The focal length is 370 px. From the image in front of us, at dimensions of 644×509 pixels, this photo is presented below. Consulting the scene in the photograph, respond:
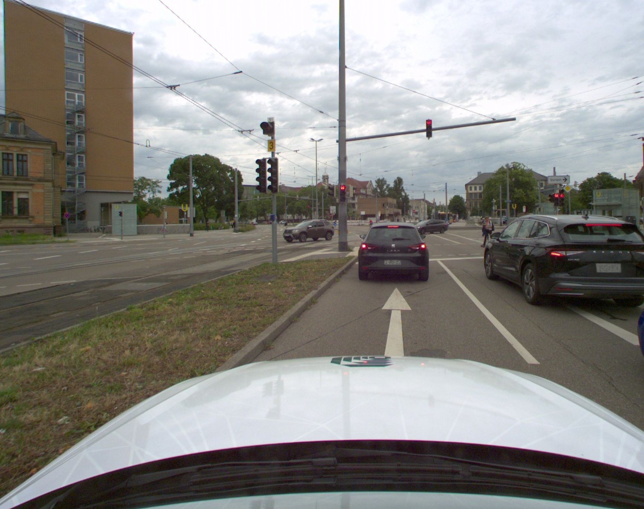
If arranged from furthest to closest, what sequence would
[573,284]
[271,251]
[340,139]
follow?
[271,251] > [340,139] > [573,284]

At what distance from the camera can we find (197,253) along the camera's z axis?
64.2 feet

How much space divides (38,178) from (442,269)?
48.5 metres

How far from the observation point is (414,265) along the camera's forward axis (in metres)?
8.44

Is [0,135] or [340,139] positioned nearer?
[340,139]

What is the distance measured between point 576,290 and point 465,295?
1974mm

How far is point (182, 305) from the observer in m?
6.60

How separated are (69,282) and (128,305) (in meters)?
5.22

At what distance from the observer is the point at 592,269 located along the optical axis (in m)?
5.40

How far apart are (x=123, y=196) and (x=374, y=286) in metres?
76.4

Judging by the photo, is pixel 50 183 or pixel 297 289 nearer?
pixel 297 289

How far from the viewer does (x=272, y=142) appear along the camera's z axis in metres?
11.9

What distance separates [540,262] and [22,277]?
47.2 feet

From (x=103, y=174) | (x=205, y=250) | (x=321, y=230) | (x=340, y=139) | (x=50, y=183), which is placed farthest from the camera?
(x=103, y=174)

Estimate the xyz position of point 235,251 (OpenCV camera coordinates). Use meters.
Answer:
(-4.39, -0.22, 19.82)

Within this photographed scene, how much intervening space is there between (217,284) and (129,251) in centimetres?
1548

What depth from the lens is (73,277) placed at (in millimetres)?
11588

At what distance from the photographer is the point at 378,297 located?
23.5ft

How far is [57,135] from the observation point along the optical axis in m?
66.5

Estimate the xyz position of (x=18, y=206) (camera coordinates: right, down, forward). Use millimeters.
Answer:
(-32769, -5333, 43093)

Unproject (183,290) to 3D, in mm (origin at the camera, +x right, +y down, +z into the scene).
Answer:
(-2838, 698, 8085)

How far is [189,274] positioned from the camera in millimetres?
11440

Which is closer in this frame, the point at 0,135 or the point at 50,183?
the point at 0,135
